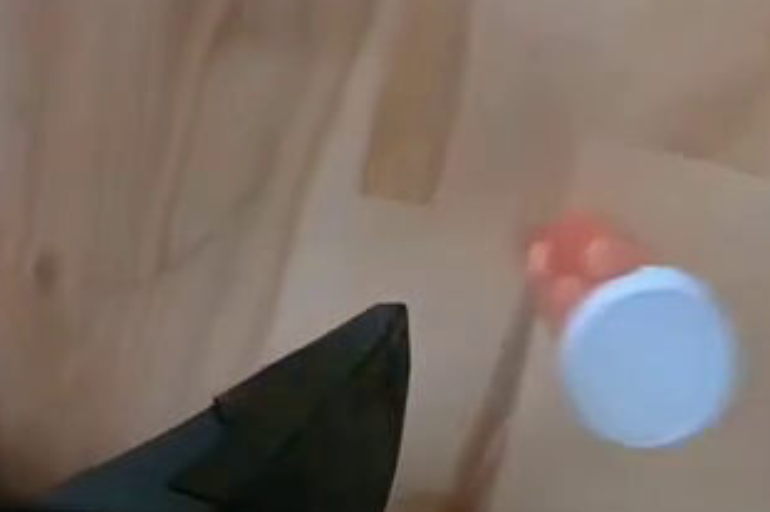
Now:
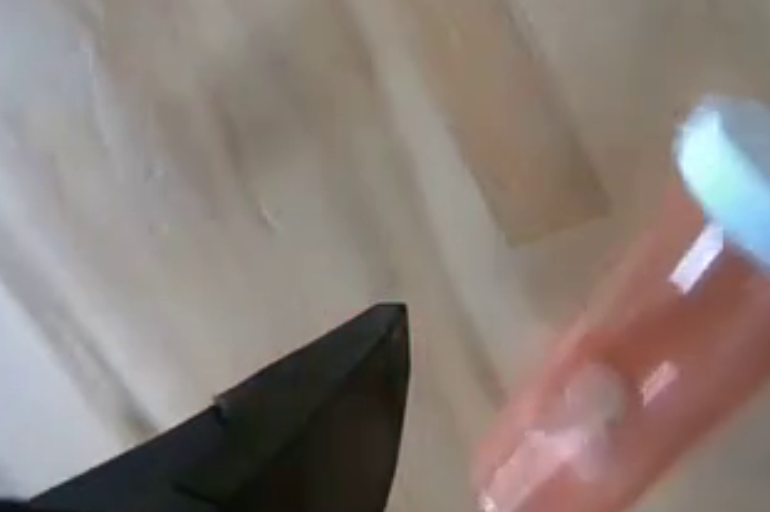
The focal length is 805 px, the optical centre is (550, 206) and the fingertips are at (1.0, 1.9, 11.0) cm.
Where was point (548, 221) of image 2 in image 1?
[394, 191]
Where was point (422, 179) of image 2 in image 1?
[337, 118]
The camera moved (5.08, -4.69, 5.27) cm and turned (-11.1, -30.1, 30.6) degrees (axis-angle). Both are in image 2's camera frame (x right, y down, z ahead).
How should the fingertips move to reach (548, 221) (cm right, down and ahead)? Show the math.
Same point in image 1: (394, 191)
Lens distortion: small
Without the rotation = (394, 191) rotated by (11.1, 30.1, -30.6) degrees = (781, 3)
Disparity in x = 781 - 548 = 233 px
Pixels from centre = 781 - 550 = 231 px
Depth = (focal length × move right - pixels from centre × move ahead) / disparity = (805 × 5.08 - 231 × 5.27) / 233 = (4089.4 - 1217.37) / 233 = 2872.03 / 233 = 12.3 cm
Right of the camera = (x - centre x) × depth / focal length = (548 - 550) × 12.3 / 805 = 0.0 cm
Down from the camera = (y - centre y) × depth / focal length = (221 - 206) × 12.3 / 805 = 0.2 cm
Offset = (right, down, depth) - fingertips = (0.0, 0.2, 12.3) - (1.0, 1.9, 11.0) = (-1.0, -1.7, 1.3) cm
If I closed now, would that point be between the fingertips? no
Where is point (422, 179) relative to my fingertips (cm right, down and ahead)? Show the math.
Same point in image 1: (337, 118)
Lens distortion: small
Without the rotation = (337, 118) rotated by (11.1, 30.1, -30.6) degrees = (692, -28)
Disparity in x = 692 - 422 = 270 px
Pixels from centre = 692 - 550 = 142 px
Depth = (focal length × move right - pixels from centre × move ahead) / disparity = (805 × 5.08 - 142 × 5.27) / 270 = (4089.4 - 748.34) / 270 = 3341.06 / 270 = 12.4 cm
Right of the camera = (x - centre x) × depth / focal length = (422 - 550) × 12.4 / 805 = -2.0 cm
Down from the camera = (y - centre y) × depth / focal length = (179 - 206) × 12.4 / 805 = -0.4 cm
Offset = (right, down, depth) - fingertips = (-2.0, -0.4, 12.4) - (1.0, 1.9, 11.0) = (-3.0, -2.3, 1.4) cm
If I closed now, would that point be between the fingertips? no
